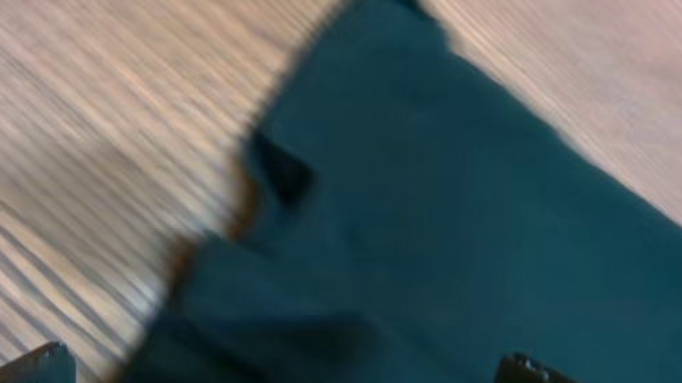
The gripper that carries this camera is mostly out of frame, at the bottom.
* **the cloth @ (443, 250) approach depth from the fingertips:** 9.3cm.
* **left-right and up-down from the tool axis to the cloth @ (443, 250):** 6.8cm to the right, 2.6cm down.
